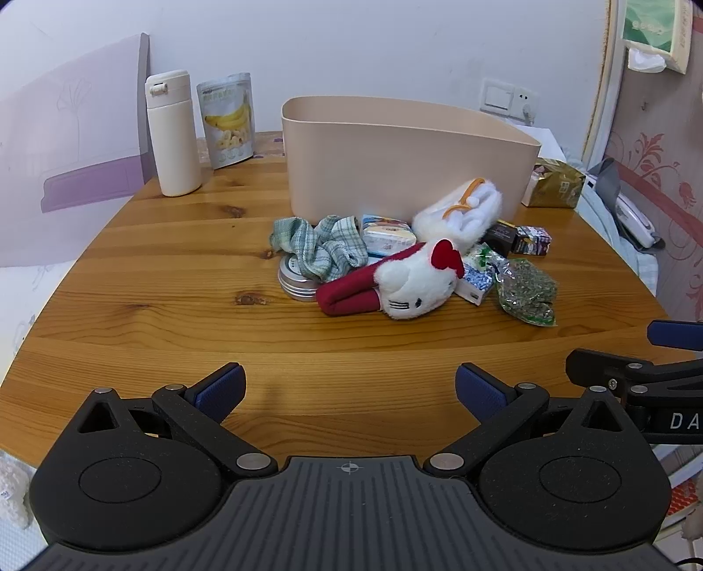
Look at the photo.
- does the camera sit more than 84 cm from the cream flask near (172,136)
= no
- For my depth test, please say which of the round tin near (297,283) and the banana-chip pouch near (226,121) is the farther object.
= banana-chip pouch
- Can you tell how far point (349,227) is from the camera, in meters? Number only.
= 0.252
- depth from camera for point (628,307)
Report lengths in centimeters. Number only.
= 27.6
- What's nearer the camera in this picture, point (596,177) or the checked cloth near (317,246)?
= checked cloth near (317,246)
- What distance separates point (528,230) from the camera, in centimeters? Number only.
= 33.1
